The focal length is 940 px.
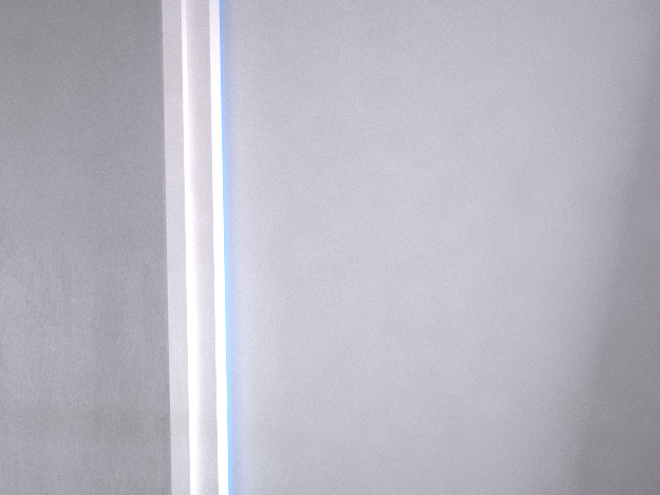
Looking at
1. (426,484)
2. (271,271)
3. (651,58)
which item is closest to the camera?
(651,58)

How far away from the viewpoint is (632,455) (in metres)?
2.17

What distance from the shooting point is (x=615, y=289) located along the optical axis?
7.20 feet

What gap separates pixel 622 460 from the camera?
2175mm

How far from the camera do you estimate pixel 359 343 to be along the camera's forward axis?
7.96 ft

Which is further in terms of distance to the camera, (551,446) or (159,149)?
(159,149)

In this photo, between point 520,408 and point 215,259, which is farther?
point 215,259

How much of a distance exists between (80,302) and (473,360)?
110 centimetres

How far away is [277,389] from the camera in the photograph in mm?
2511

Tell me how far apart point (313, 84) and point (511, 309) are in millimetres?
785

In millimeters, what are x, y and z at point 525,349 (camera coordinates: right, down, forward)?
(471, 248, 2266)

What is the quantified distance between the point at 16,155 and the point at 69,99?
0.23m

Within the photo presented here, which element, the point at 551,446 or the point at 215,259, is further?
the point at 215,259

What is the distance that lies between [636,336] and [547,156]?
1.53ft

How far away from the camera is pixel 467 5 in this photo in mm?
2341

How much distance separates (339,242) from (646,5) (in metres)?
0.92

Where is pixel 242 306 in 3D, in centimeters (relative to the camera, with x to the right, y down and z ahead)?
(-24, 16, 256)

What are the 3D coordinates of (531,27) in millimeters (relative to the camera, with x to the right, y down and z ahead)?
(480, -523, 2281)

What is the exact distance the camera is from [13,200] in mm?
2679

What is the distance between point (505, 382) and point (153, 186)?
1.06m

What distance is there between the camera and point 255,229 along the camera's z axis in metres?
2.55

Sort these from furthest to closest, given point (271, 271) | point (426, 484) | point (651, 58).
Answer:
point (271, 271), point (426, 484), point (651, 58)

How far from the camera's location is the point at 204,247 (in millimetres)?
2498
